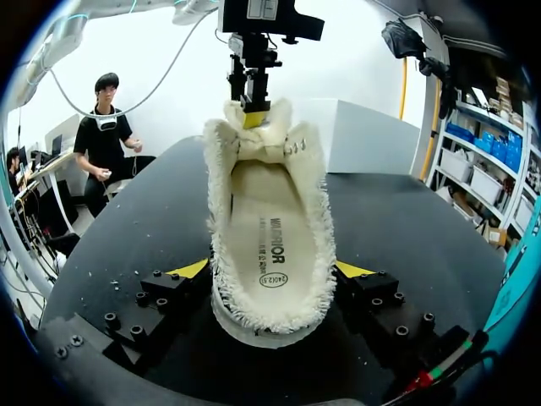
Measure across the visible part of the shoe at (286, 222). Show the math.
Actual span: about 7.2 cm
Edges: (209, 226), (331, 221)
Span in pixels = sqrt((331 - 209)^2 + (226 - 221)^2) = 122 px
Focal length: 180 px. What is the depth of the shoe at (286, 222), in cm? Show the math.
Distance from the camera = focal length * actual span / span in pixels = 180 * 7.2 / 122 = 10.6 cm
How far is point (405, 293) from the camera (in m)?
0.10
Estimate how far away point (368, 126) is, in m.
0.29
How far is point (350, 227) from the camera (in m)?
0.19
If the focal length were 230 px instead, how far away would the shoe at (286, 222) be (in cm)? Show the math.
Distance from the camera = focal length * actual span / span in pixels = 230 * 7.2 / 122 = 13.6 cm
